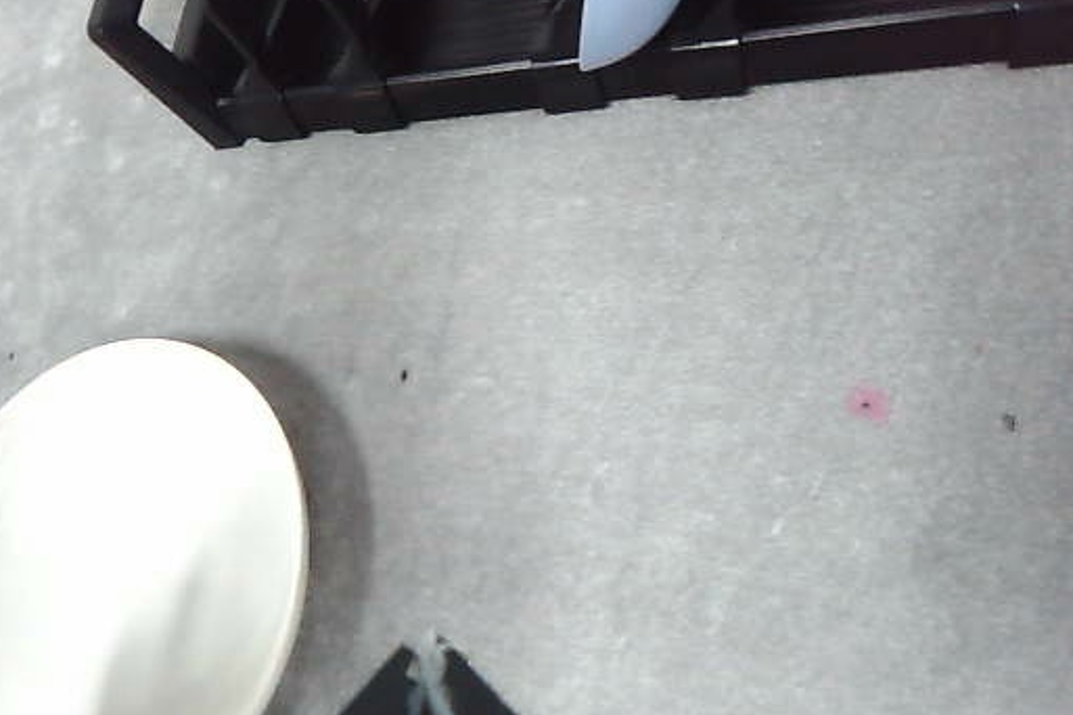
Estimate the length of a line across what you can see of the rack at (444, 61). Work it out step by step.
Physical size ≈ 32.5 cm
Edges: (120, 66), (1048, 66)
Size in the image = 1048 − 120 = 928 px
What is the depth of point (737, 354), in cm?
30.4
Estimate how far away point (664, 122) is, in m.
0.335
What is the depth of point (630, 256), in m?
0.327
